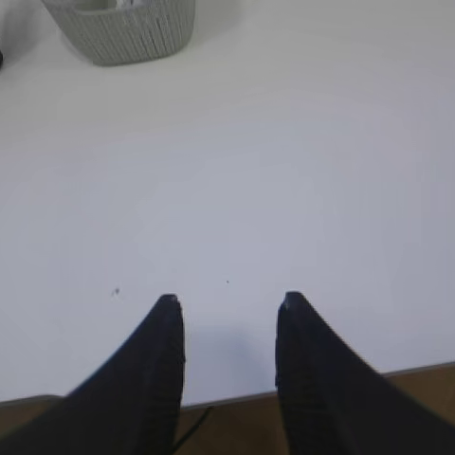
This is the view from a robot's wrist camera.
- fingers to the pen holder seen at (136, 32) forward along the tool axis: 409 millimeters.
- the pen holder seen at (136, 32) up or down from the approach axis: Up.
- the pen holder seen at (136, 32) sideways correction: Left by 84 millimeters.
